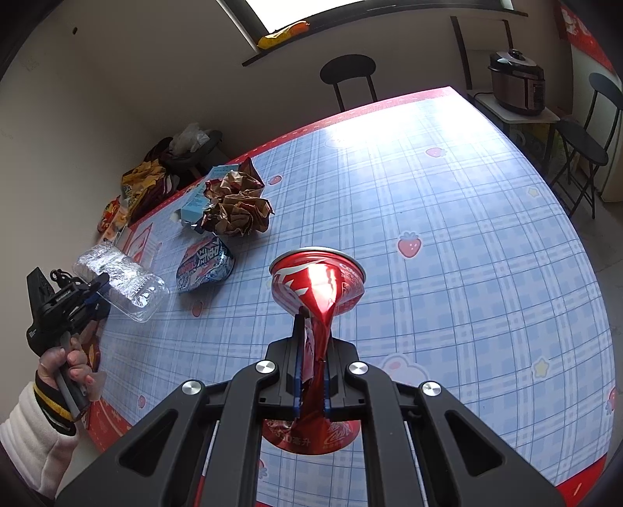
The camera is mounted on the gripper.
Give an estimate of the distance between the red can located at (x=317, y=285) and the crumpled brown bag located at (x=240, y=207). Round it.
26 cm
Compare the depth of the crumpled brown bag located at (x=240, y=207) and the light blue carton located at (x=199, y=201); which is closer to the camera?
The crumpled brown bag
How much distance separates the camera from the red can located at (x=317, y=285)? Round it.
9 cm
